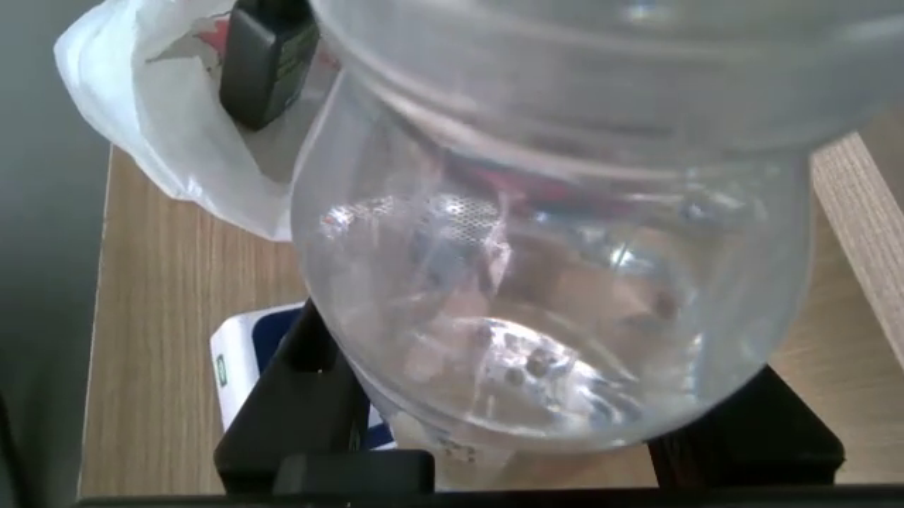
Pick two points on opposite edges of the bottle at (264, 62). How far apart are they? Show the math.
Physical size ≈ 5.9 cm
Edges: (225, 56), (306, 70)
Size in pixels = √((306 - 225)² + (70 - 56)²) = 82 px
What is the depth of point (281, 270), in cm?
34.3
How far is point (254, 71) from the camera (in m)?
0.31
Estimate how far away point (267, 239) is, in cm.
34.7
